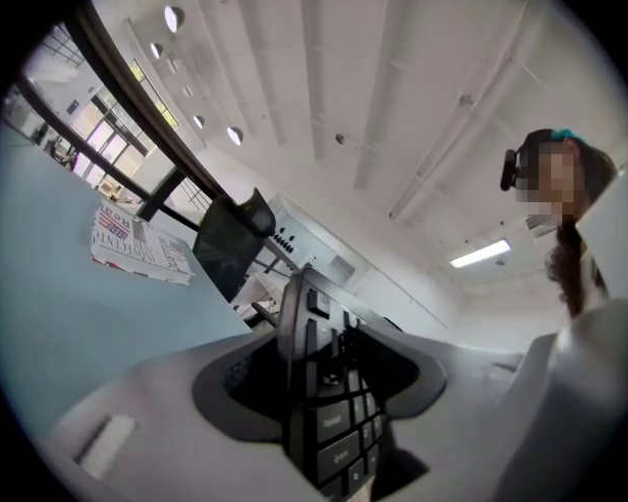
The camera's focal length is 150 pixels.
depth from camera for the point at (342, 345)
[centimeters]
10.0 cm.
Distance from camera to the point at (394, 195): does it exceed 200 cm? Return a boolean.
True
Please give distance of the point at (351, 371) from the point at (302, 111). [centimeters]
385.1 cm.
Tell me the distance from the camera to the point at (310, 368). [centimeters]
7.8 cm.
Is it the point at (351, 371) or the point at (302, 111) that's farther from the camera?
The point at (302, 111).
Please compute the straight-line distance between the point at (332, 141) and the point at (310, 368). [centimeters]
377.6 cm.
